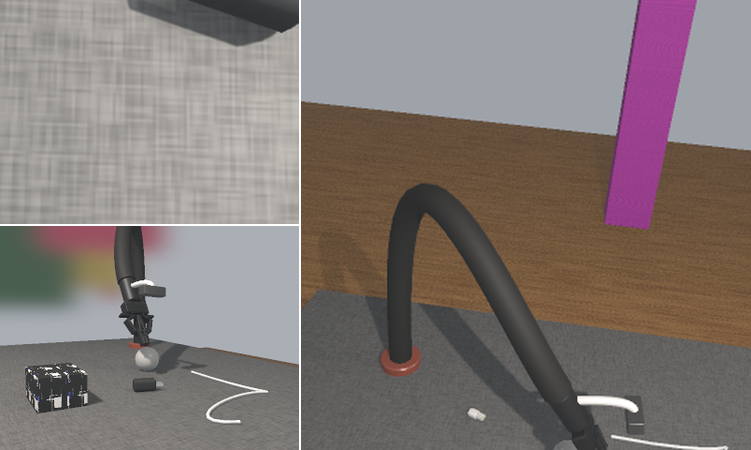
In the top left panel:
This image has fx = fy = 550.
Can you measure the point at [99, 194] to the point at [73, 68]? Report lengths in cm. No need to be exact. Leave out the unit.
5
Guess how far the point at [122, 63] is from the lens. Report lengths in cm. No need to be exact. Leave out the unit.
21
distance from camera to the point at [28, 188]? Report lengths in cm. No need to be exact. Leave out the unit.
20
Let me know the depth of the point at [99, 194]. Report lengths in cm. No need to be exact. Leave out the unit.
20
